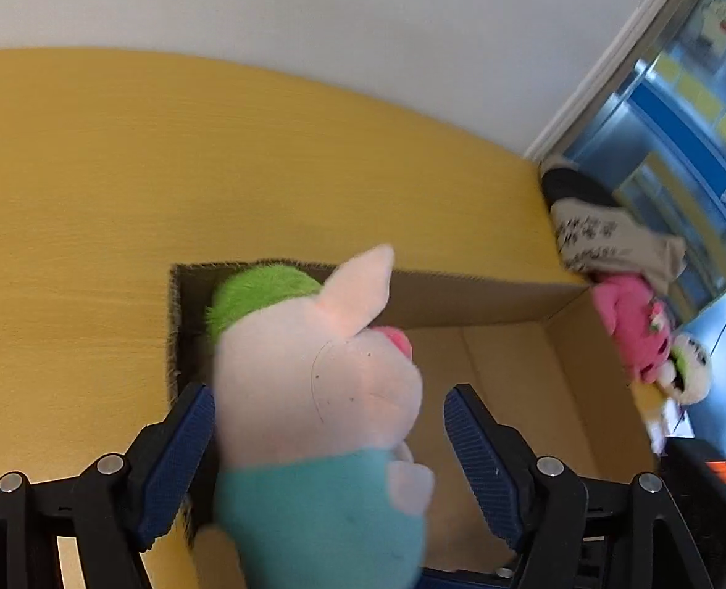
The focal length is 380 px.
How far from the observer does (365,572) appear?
0.379 feet

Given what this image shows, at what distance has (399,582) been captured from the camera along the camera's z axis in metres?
0.119

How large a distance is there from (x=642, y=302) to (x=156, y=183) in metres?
0.702

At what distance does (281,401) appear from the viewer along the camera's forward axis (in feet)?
0.498

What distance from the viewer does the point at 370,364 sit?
17.2cm

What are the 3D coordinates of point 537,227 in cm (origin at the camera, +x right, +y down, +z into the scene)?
(33.3, -12.4, 65.9)

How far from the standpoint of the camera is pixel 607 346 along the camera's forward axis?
1.224ft

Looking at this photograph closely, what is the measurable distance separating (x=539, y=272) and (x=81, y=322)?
1.917 ft

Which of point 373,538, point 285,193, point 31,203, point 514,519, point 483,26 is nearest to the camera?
point 514,519

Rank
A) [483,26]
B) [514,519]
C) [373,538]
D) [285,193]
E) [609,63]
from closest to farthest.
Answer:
1. [514,519]
2. [373,538]
3. [285,193]
4. [483,26]
5. [609,63]

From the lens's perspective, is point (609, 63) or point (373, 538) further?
point (609, 63)

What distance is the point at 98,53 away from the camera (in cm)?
36.8

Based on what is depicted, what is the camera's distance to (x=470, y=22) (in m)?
0.559

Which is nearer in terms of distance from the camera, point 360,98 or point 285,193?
point 285,193

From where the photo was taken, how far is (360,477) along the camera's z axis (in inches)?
5.36

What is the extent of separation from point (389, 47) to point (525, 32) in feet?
1.026

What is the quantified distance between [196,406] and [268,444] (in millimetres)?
57

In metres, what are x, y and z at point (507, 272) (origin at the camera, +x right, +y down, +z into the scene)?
(0.200, -0.030, 0.496)

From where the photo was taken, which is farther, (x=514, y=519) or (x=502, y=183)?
(x=502, y=183)

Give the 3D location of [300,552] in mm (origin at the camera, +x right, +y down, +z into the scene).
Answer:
(-21, 96, 115)

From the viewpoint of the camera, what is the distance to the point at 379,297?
7.83 inches

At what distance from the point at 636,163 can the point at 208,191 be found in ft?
3.362

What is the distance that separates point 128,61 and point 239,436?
53.5 cm
